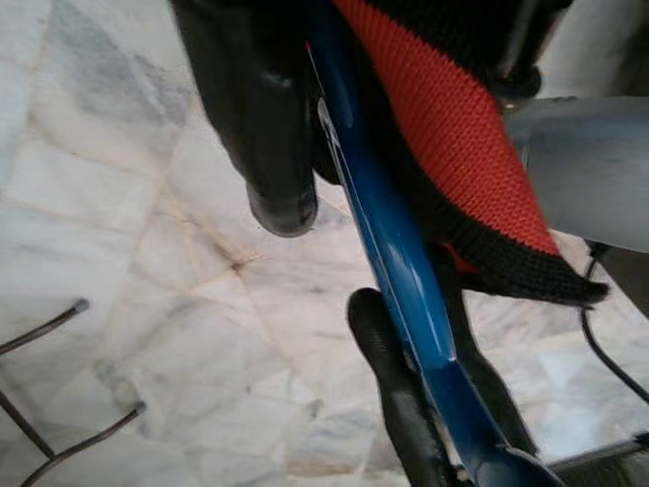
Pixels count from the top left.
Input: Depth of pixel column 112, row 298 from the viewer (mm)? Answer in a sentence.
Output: The distance from the camera to pixel column 112, row 298 is 965 mm.
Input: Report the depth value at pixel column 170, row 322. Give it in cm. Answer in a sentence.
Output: The camera is separated from pixel column 170, row 322 by 102.7 cm.
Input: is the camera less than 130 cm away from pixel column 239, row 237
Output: Yes
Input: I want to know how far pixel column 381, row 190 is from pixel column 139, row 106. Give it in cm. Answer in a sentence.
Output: Pixel column 381, row 190 and pixel column 139, row 106 are 80.8 cm apart.
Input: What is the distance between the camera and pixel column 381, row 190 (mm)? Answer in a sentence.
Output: The depth of pixel column 381, row 190 is 76 mm.
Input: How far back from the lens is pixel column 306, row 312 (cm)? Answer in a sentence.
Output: From the viewpoint of this photo, pixel column 306, row 312 is 108.2 cm away.
